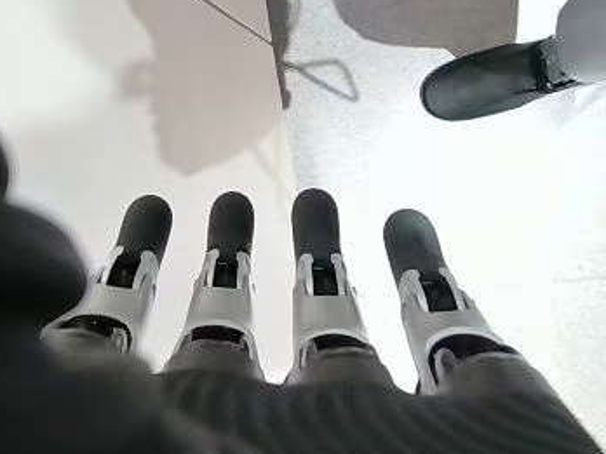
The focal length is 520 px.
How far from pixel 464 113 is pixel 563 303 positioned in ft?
0.701

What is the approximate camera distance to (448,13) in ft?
1.707

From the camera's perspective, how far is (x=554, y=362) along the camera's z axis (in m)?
0.566

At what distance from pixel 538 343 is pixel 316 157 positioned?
29.3cm

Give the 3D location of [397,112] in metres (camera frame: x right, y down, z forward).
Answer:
(0.093, -0.117, 0.541)

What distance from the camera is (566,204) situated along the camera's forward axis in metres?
0.539

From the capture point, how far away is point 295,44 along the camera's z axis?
0.539 metres

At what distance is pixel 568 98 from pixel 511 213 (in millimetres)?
117

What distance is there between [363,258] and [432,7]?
258mm

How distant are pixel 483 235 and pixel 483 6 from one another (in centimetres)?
22.1

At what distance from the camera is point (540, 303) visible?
55.8cm

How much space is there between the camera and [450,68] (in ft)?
1.674

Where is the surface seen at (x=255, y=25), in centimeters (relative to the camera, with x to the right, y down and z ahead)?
(-4.0, -16.4, 41.4)

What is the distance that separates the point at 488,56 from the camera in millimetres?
498

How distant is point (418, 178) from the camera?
0.549 metres

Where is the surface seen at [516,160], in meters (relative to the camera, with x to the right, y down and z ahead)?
(0.203, -0.065, 0.537)

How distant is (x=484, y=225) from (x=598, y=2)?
25.6cm

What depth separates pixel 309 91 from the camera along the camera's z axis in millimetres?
546
